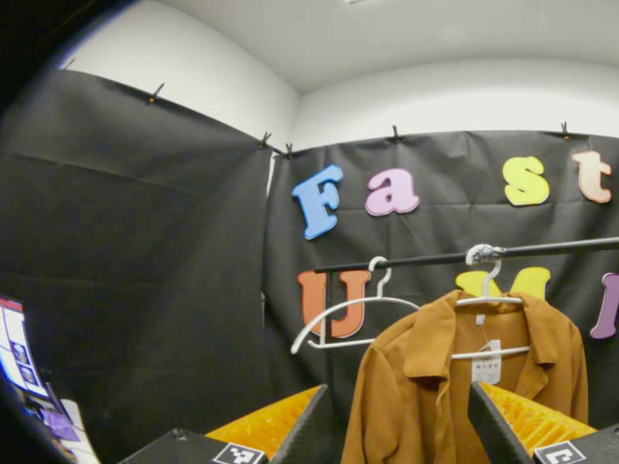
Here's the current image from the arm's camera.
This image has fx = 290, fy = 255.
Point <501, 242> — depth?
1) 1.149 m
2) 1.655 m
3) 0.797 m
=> 3
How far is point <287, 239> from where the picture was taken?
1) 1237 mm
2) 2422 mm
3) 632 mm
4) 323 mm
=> 1
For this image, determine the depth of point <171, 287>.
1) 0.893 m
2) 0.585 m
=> 1
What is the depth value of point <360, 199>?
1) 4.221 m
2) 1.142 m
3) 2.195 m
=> 2
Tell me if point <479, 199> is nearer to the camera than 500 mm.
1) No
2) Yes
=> 1
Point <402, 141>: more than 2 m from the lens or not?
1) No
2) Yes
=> 1
